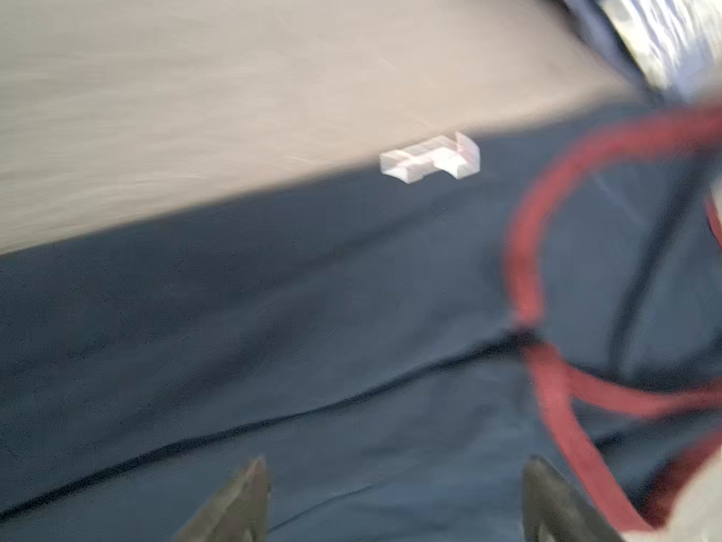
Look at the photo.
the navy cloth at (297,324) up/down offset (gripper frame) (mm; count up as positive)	-29
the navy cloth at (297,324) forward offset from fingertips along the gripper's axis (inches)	4.6
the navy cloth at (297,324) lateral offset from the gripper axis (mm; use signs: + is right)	-48
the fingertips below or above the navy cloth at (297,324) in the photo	below
